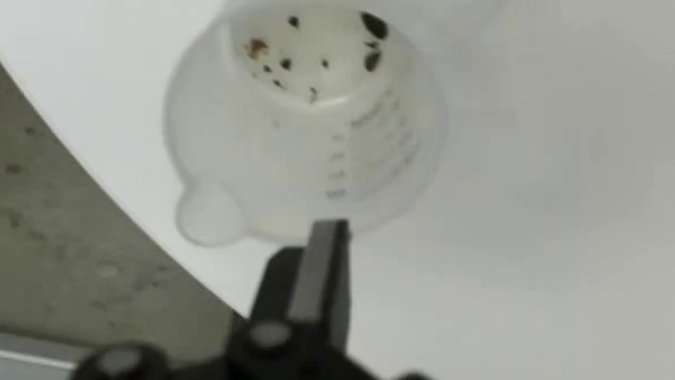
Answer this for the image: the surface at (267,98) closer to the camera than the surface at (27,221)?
yep

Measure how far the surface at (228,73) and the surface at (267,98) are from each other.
1.8 cm

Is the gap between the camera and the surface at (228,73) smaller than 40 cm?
yep

